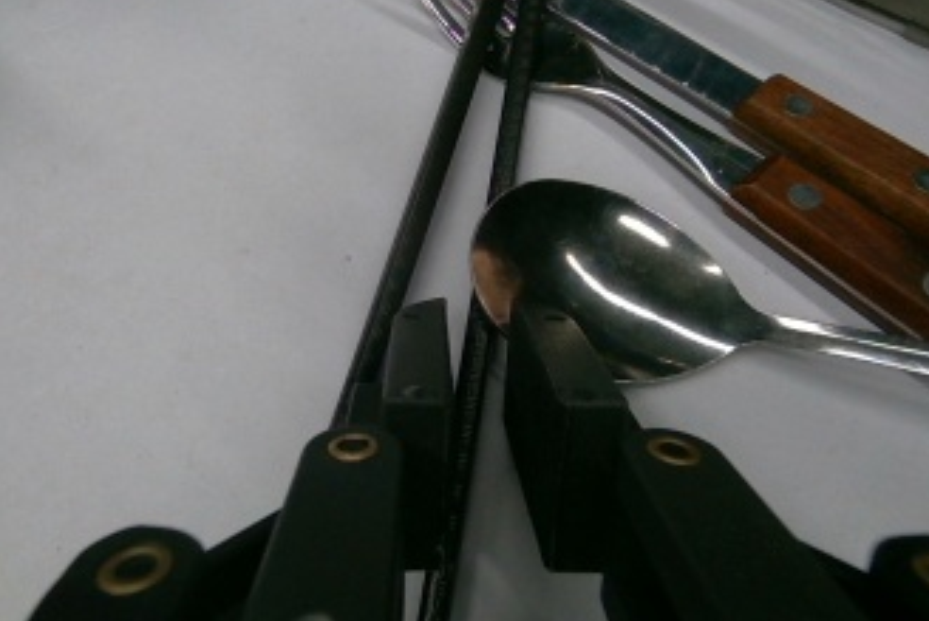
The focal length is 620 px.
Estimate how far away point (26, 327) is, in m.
0.12
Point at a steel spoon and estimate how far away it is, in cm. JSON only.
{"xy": [607, 273], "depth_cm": 10.2}
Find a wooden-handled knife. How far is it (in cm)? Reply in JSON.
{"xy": [862, 126], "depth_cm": 12.0}
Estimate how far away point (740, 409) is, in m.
0.11
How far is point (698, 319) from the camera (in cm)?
9.9
